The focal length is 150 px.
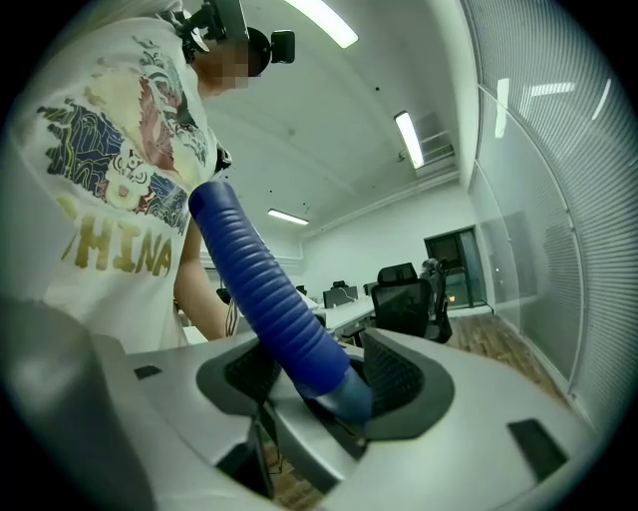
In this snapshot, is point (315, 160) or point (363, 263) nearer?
point (315, 160)

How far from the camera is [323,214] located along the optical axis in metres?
4.964

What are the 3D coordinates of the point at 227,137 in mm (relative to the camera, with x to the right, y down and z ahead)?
(-1647, -2082, 1963)

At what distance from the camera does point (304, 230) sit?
5604mm

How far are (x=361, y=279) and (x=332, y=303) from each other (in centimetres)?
232.4

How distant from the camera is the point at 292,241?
545.9 centimetres

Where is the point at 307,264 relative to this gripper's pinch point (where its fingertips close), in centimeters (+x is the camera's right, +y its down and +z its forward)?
(-53.6, 28.4, 554.4)

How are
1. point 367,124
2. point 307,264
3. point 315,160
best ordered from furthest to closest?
1. point 307,264
2. point 315,160
3. point 367,124

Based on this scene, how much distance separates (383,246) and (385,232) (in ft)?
1.242

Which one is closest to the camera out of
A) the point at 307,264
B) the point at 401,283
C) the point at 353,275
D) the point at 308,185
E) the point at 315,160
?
the point at 401,283

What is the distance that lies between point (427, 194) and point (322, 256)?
365.3 cm

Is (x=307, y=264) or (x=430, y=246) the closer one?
(x=430, y=246)

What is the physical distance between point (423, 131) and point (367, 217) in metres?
2.537

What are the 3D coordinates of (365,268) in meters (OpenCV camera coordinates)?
(1.236, 0.366, 4.163)

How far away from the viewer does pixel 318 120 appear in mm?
2044

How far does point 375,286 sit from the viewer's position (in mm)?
1446

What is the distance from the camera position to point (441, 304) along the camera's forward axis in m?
1.332

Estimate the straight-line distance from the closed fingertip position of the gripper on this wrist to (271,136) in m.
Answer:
3.140

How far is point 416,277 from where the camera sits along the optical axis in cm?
118.5

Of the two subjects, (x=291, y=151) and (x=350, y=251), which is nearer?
(x=291, y=151)

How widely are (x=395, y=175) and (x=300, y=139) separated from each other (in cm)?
252.4

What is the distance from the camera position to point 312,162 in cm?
289.9

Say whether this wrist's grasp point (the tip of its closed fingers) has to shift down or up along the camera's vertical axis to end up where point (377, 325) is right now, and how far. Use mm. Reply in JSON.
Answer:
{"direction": "down", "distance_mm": 635}

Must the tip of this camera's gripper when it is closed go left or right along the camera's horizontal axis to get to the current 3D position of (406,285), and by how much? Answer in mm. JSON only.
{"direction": "right", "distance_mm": 764}

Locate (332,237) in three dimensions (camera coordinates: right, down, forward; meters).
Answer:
(0.351, -0.633, 4.932)

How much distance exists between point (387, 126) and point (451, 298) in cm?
403.9

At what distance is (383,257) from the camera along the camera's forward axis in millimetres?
3836
